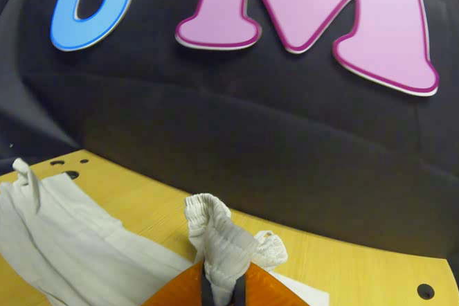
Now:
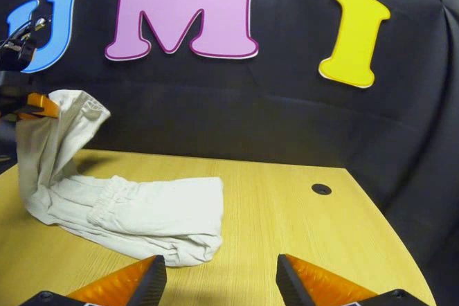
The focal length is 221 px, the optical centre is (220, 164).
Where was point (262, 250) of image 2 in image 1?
out of view
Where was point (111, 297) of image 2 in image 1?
on the gripper
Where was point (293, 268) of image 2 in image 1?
on the gripper
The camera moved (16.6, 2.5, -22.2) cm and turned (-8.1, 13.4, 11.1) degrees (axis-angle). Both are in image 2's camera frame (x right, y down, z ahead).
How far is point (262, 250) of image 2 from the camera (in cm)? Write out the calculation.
Match in image 1: out of view, so can't triangulate
Depth ≈ 34.8 cm
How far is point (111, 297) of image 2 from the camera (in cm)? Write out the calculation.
Match in image 1: it moves with the camera, so can't triangulate
Depth ≈ 8.2 cm
